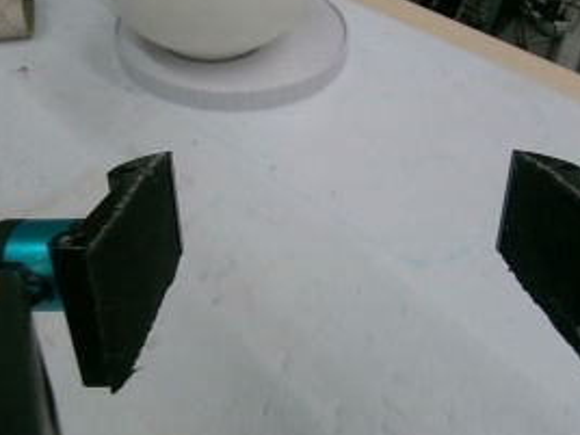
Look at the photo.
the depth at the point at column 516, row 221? around 109 millimeters
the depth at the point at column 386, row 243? around 236 millimeters
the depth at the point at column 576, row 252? around 87 millimeters
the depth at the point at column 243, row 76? around 298 millimeters
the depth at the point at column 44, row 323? around 201 millimeters
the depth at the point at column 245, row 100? around 292 millimeters
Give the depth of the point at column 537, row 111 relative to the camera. around 312 millimeters
